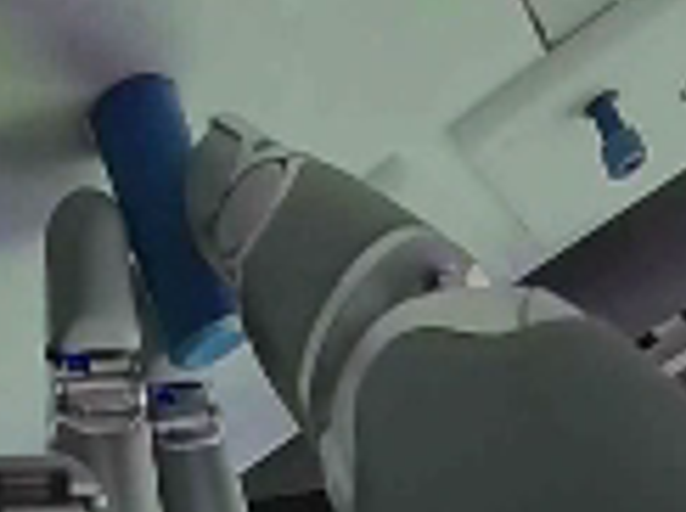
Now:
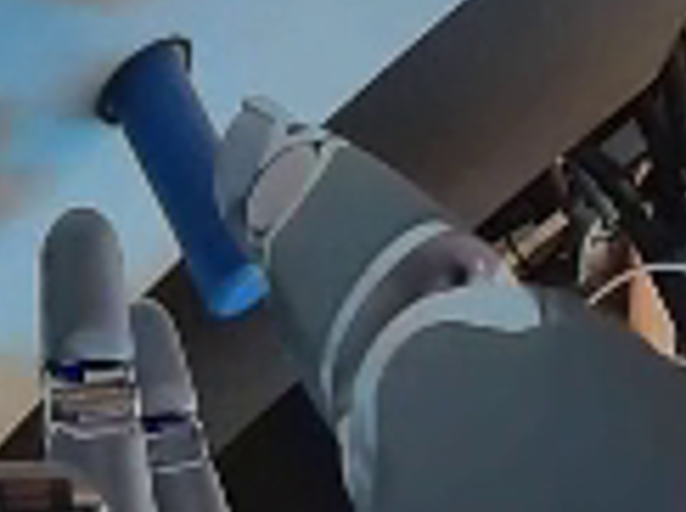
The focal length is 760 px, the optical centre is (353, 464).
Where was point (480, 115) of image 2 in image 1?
out of view
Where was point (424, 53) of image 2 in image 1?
out of view
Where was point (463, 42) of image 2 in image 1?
out of view
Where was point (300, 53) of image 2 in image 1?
out of view
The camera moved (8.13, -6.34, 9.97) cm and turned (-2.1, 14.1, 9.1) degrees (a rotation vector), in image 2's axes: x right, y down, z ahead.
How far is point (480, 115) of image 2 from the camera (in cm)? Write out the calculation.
Same point in image 1: out of view, so can't triangulate
Depth: about 34.4 cm
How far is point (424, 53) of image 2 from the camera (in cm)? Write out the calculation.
Same point in image 1: out of view, so can't triangulate
Depth: about 23.8 cm
